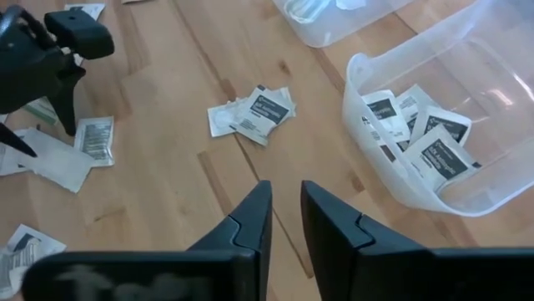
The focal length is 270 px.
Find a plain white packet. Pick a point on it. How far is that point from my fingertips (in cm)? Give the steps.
Where the fingertips would meet: pixel (292, 195), depth ≈ 10.9 cm
Plain white packet: pixel (63, 164), depth ≈ 29.0 cm
Forward = object depth - fingertip depth = 29.0 - 10.9 = 18.1 cm
Right of the fingertips ≈ -22.8 cm
Down from the fingertips ≈ -0.2 cm
Distance = √(forward² + right² + down²) = √(18.1² + (-22.8)² + (-0.2)²) = 29.1 cm
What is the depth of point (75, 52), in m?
0.250
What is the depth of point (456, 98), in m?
0.273
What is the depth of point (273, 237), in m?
0.253
